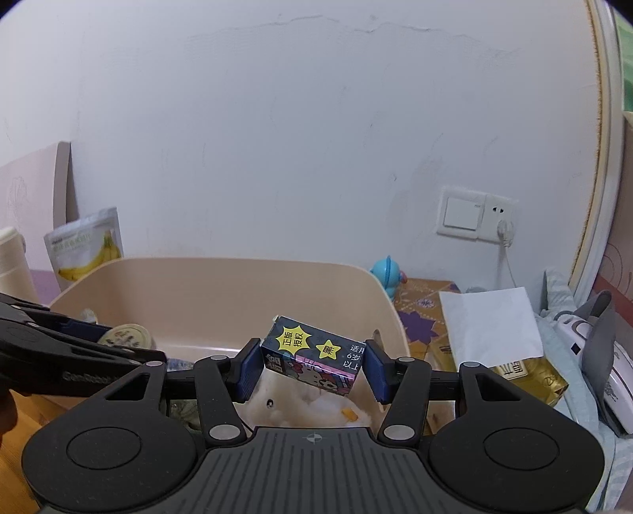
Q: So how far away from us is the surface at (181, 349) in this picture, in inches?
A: 12.8 inches
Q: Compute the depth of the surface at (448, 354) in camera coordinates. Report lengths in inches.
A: 9.5 inches
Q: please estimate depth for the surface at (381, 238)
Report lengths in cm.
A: 51.2 centimeters
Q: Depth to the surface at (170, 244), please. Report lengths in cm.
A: 54.7 centimeters
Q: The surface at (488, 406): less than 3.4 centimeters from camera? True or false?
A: false
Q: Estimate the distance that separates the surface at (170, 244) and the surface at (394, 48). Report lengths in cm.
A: 55.2 centimeters
